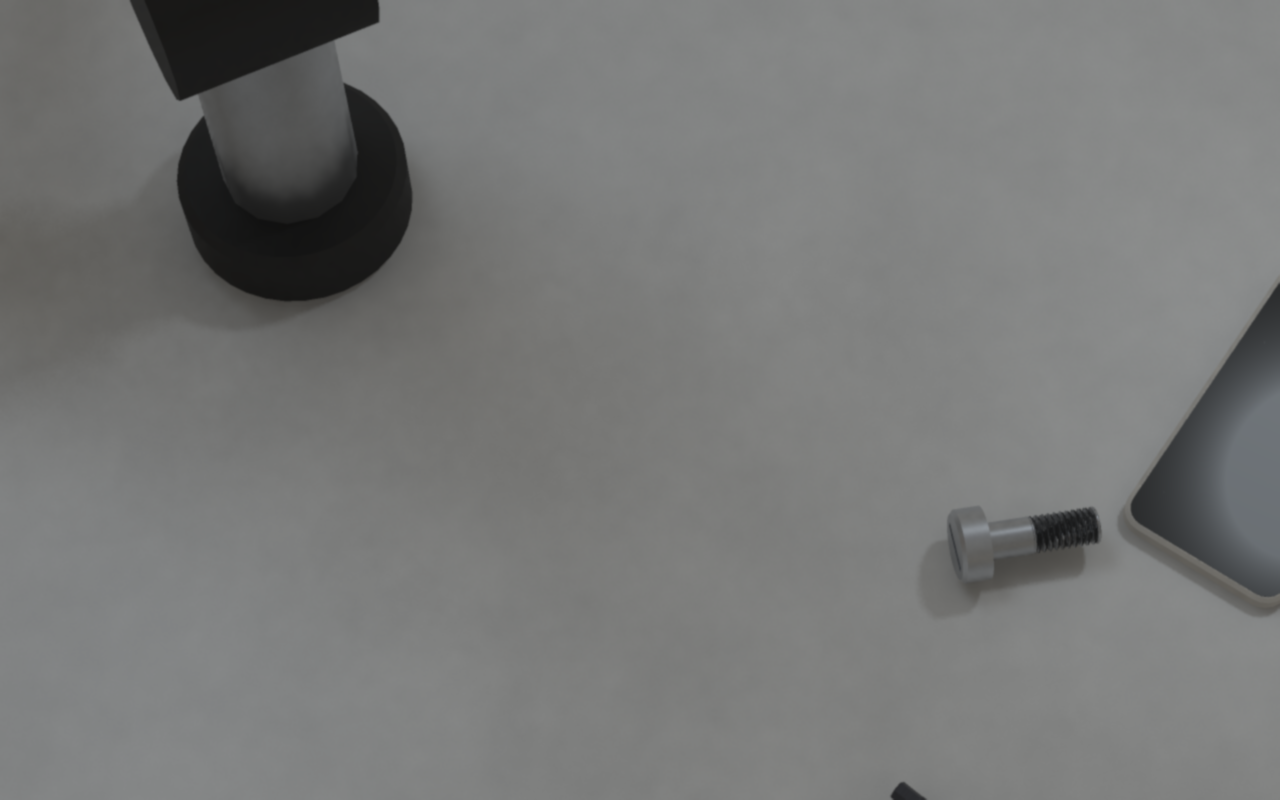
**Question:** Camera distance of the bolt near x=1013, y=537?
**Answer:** 995 mm.

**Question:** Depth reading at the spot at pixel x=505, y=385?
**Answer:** 1055 mm.

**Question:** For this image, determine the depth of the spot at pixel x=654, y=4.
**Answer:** 1144 mm.

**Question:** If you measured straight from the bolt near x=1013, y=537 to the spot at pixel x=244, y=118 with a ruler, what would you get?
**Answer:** 350 mm.

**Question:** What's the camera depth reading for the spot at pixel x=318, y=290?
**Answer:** 1064 mm.

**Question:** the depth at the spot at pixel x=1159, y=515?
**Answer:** 1015 mm.

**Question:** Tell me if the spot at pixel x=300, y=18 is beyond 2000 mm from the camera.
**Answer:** Nope.

